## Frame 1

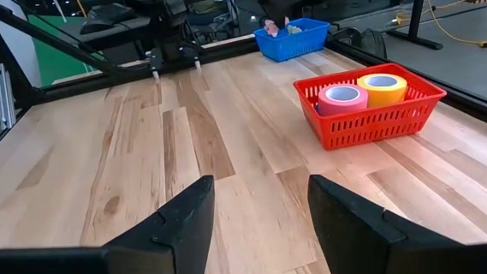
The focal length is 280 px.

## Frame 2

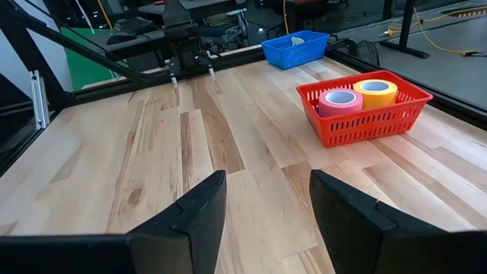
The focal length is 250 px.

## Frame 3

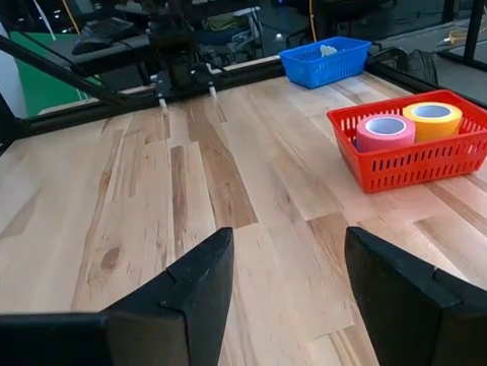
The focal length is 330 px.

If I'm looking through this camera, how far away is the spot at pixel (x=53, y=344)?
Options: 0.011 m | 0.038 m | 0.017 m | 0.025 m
0.038 m
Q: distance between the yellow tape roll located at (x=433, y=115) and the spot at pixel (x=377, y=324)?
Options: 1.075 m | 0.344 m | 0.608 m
0.344 m
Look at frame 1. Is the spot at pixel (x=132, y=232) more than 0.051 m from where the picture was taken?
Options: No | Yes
Yes
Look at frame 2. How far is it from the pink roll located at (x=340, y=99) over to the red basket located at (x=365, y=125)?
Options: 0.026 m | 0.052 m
0.052 m
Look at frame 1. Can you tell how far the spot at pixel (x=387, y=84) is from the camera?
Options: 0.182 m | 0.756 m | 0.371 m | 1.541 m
0.371 m
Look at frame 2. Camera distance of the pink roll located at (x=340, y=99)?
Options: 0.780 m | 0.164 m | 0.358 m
0.358 m
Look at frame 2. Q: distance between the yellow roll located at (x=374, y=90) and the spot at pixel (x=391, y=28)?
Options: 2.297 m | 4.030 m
4.030 m
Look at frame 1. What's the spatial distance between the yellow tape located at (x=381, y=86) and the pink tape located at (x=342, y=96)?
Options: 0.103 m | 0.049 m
0.049 m
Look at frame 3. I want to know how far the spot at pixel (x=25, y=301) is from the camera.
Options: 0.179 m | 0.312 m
0.312 m
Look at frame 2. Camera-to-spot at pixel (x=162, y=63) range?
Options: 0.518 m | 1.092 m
1.092 m
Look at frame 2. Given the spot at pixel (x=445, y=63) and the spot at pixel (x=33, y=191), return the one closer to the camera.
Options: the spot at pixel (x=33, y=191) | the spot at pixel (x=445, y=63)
the spot at pixel (x=33, y=191)
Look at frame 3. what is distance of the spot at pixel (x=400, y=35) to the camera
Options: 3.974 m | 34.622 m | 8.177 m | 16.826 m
3.974 m
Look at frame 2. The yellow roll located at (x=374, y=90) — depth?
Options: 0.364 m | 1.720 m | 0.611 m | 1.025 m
0.364 m
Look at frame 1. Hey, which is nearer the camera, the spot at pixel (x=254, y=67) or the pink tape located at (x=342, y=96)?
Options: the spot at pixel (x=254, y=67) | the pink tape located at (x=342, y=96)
the pink tape located at (x=342, y=96)
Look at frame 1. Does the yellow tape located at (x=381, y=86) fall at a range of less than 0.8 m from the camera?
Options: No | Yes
Yes
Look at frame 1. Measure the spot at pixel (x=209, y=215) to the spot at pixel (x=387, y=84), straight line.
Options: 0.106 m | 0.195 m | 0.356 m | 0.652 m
0.356 m
